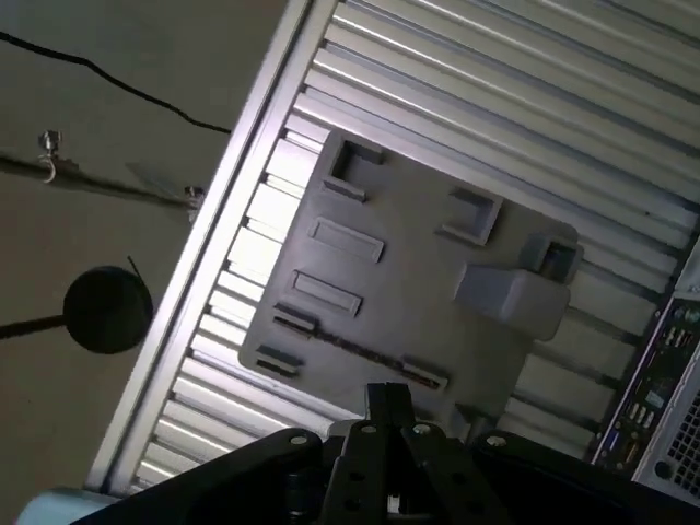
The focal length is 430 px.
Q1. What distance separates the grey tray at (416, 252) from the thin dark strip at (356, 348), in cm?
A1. Straight line: 9.1 centimeters.

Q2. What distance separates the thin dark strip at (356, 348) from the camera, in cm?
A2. Roughly 34.7 centimeters.

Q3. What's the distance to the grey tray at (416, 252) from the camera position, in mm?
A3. The camera is 346 millimeters from the grey tray at (416, 252).

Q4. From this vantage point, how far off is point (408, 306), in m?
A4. That's 0.347 meters.

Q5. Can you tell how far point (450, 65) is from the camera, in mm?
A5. Approximately 348 millimeters.

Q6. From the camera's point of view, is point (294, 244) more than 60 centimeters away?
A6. No

